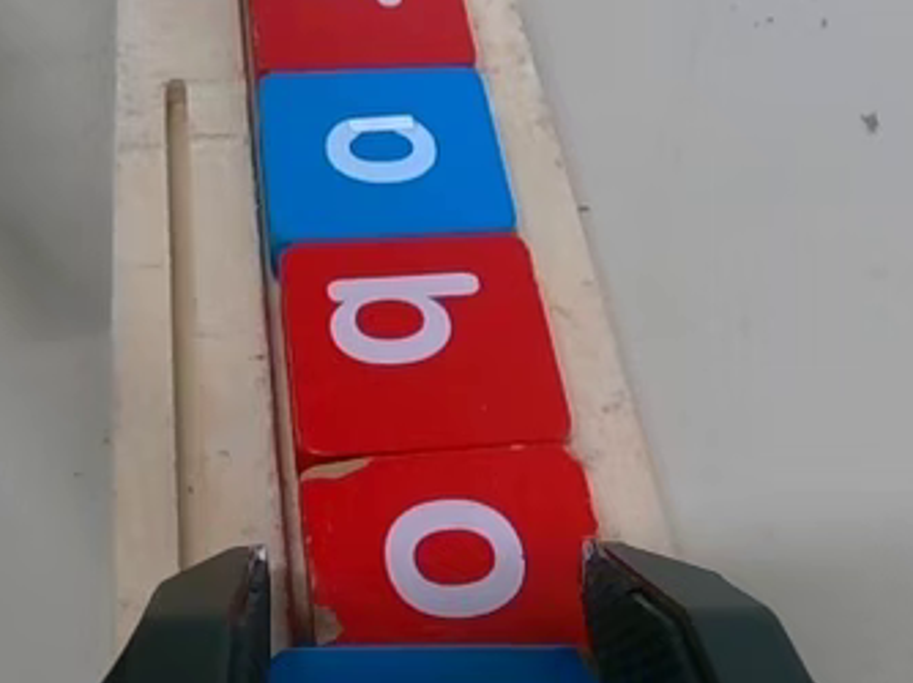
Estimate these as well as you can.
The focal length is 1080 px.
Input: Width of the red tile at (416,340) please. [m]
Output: I'd say 0.031 m.
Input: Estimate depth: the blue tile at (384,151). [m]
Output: Maybe 0.144 m.
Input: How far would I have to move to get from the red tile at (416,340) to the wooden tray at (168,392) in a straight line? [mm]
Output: 31 mm
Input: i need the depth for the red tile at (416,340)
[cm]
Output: It's about 12.8 cm away.
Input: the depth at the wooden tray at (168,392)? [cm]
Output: I'd say 13.2 cm.
